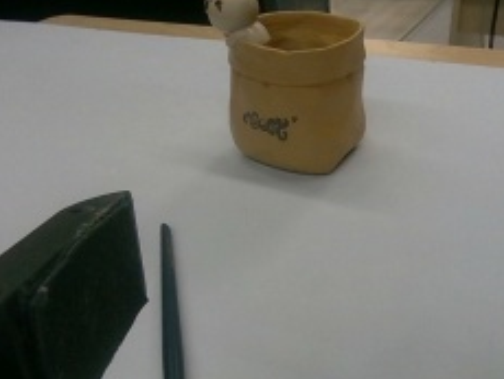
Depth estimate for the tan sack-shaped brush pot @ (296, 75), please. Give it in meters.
0.250
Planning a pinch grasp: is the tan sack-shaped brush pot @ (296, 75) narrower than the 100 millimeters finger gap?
yes
